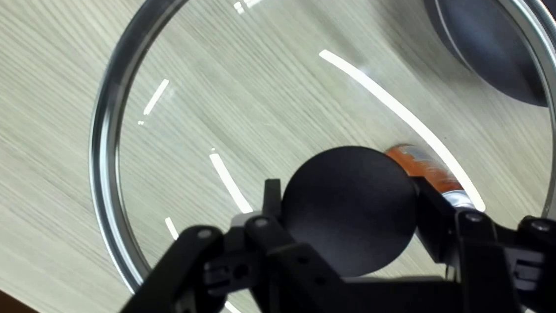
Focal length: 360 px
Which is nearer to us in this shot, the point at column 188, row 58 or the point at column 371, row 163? The point at column 371, row 163.
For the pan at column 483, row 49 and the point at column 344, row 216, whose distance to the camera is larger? The pan at column 483, row 49.
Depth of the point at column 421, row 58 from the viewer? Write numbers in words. Thirty-four centimetres.
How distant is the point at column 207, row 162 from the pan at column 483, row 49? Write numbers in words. Twenty-eight centimetres.
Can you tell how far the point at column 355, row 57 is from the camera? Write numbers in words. Thirty-four centimetres.
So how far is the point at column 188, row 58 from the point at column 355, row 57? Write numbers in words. Fifteen centimetres.
